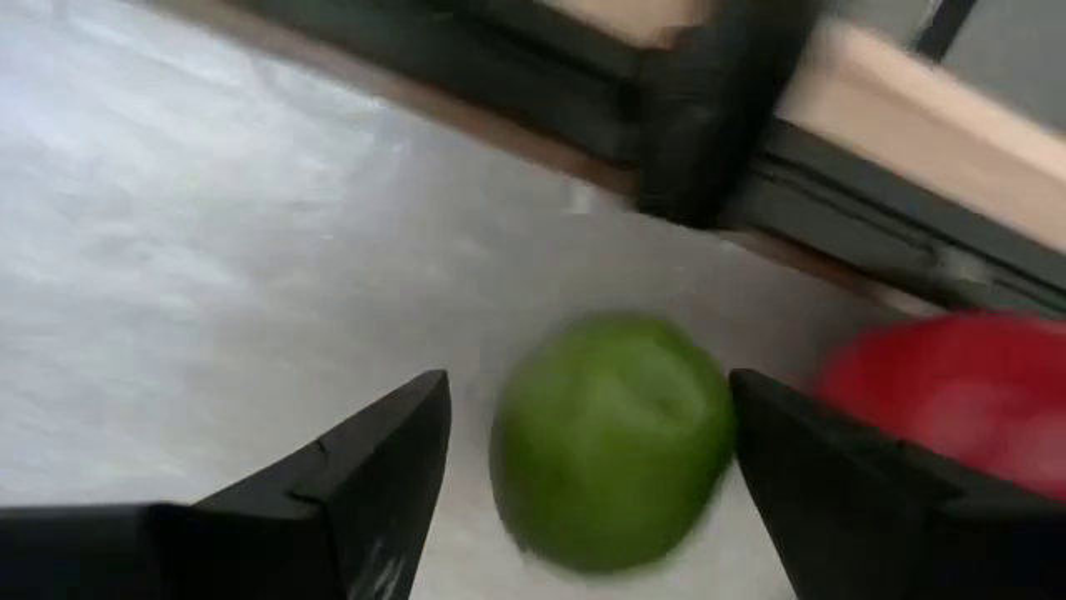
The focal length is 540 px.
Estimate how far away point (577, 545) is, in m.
0.090
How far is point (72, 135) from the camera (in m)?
0.099
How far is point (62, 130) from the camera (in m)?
0.099
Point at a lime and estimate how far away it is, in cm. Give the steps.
Position in the image: (612, 430)
Edges: (544, 557), (672, 325)
Span in the image = √((672 - 544)² + (557 - 325)²) = 265 px
Actual span ≈ 4.7 cm
Depth = focal length · actual span / span in the image = 540 · 4.7 / 265 = 9.6 cm
